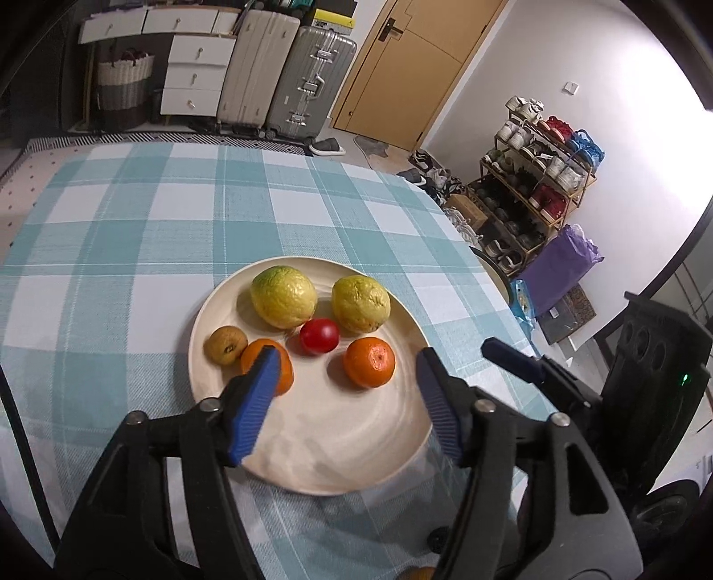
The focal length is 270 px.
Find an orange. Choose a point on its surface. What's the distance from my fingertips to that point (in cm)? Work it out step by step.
Where the fingertips would meet: pixel (349, 351), depth ≈ 13.1 cm
Orange: pixel (369, 362), depth ≈ 22.5 cm
Forward = object depth − fingertip depth = 22.5 − 13.1 = 9.4 cm
Right of the fingertips ≈ 1.7 cm
Down from the fingertips ≈ 3.5 cm
Straight-line distance = √(forward² + right² + down²) = √(9.4² + 1.7² + 3.5²) = 10.2 cm
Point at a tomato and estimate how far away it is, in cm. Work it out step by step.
Location: (319, 335)
Opposite edges: (297, 338), (340, 334)
Size in the image = √((340 − 297)² + (338 − 334)²) = 43 px
Actual size ≈ 3.7 cm
Depth = focal length × actual size ÷ size in the image = 270 × 3.7 ÷ 43 = 23.2 cm
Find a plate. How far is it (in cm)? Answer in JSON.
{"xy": [401, 451], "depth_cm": 19.7}
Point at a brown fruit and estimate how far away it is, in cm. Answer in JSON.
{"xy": [226, 345], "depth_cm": 18.7}
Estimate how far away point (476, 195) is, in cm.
185.1
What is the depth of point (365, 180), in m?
0.54
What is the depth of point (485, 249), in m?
1.77
